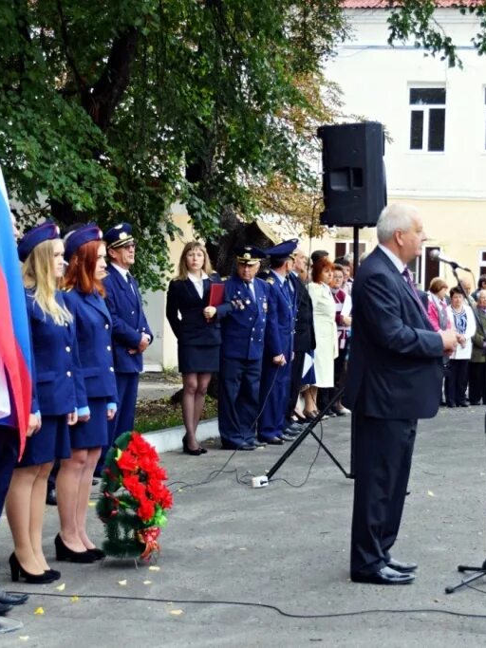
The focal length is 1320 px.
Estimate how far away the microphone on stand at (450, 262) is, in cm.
803.5
